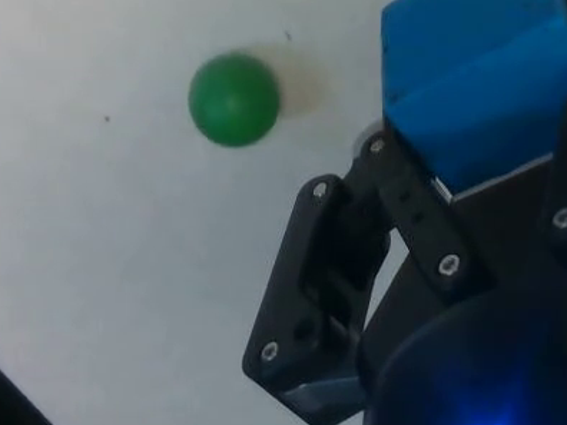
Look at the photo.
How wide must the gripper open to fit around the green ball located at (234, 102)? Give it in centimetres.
4.2 cm
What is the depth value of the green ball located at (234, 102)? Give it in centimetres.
40.3 cm
